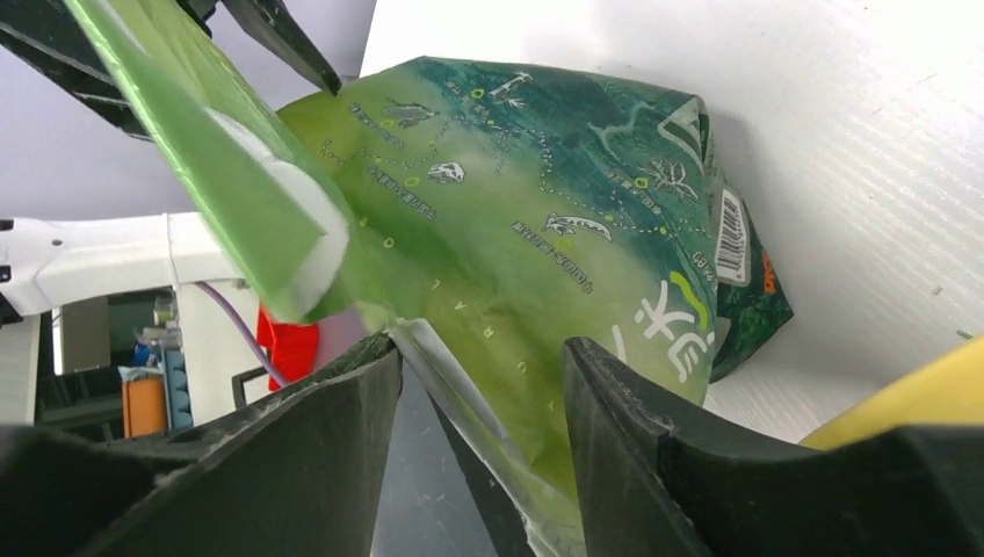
Question: Suppose you drive the end effector forward by 0.04 metres. Would you still come up short of the bag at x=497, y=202? Answer yes or no.
Answer: yes

Question: How far across, left or right, is the bag from the jaws? Use metres. Positive means left.
Answer: -0.006

